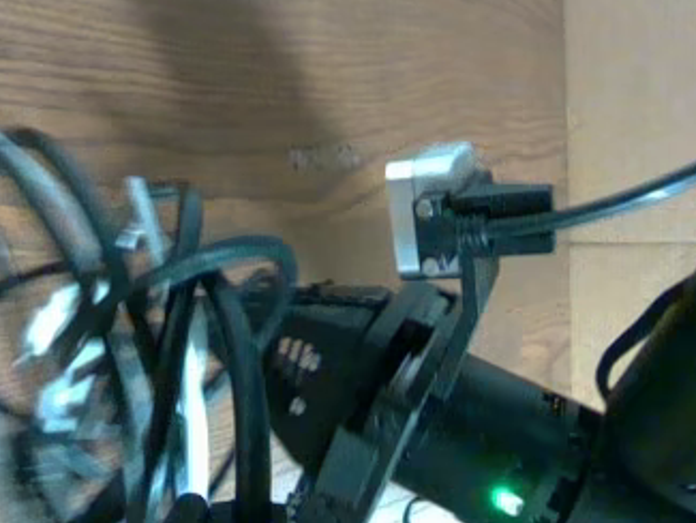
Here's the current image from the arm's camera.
From where the picture was taken, pixel (652, 401) is about 0.213 m away.
The depth of pixel (262, 80) is 0.450 m.
Pixel (82, 63) and pixel (414, 451) differ in depth, and the closer of them is pixel (414, 451).
